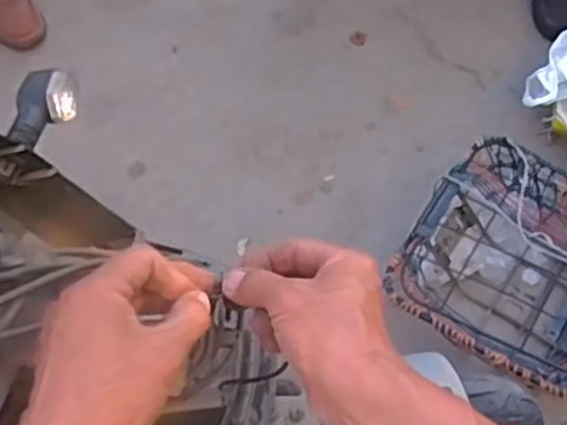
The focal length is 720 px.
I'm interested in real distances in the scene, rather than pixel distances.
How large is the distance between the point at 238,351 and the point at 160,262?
13.8 centimetres

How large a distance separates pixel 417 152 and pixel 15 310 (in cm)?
82.9

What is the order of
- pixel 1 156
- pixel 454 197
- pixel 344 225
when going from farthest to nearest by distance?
pixel 344 225, pixel 454 197, pixel 1 156

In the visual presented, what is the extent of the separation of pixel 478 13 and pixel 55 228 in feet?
2.931

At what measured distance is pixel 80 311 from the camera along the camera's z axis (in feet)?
1.387

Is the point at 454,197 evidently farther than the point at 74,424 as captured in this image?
Yes

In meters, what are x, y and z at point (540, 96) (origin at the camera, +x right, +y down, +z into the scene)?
(0.412, -0.186, 1.095)

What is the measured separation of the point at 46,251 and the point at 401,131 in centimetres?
79.4

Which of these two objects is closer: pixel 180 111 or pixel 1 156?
pixel 1 156

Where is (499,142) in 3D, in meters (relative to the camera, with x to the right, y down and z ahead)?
(0.320, -0.103, 1.029)

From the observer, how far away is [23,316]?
19.43 inches

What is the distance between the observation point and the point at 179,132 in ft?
4.214

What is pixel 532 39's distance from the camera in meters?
1.215

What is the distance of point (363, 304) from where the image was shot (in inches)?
16.89

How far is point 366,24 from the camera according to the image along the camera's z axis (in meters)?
1.303

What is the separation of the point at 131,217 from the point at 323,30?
470 mm

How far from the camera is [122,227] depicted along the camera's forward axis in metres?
0.586

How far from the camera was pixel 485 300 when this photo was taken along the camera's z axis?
3.528 ft

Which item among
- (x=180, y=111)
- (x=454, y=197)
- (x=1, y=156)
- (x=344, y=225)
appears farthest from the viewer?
(x=180, y=111)

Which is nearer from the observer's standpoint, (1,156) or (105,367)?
(105,367)

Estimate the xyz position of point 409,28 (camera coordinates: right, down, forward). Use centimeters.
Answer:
(22.7, -33.3, 126.5)

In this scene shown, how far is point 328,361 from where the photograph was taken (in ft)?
1.335

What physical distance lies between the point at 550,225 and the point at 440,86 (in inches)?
12.29
